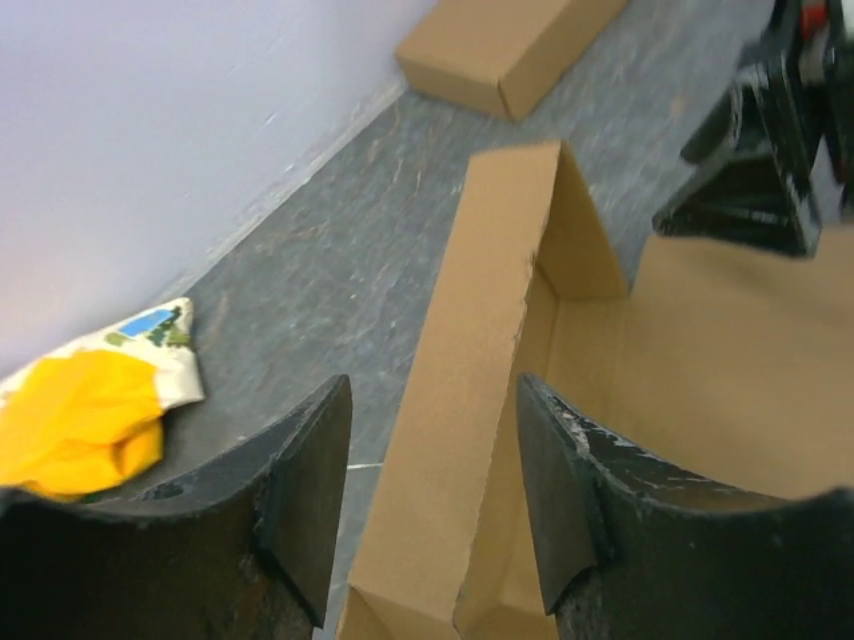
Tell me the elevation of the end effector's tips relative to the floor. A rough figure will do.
28 centimeters
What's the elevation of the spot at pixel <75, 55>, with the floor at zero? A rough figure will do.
26 centimeters
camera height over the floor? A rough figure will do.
41 centimeters
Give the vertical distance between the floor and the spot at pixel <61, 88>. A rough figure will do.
25 centimeters
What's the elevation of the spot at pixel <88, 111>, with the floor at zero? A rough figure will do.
22 centimeters
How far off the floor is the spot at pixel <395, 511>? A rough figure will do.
18 centimeters
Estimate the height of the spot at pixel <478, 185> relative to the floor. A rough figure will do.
18 centimeters
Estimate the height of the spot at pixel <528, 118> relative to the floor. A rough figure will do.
0 centimeters
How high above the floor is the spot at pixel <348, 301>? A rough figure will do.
0 centimeters
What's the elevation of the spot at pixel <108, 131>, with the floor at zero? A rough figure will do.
20 centimeters
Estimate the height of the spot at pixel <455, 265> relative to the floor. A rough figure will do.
18 centimeters
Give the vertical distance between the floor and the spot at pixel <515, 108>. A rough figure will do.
2 centimeters
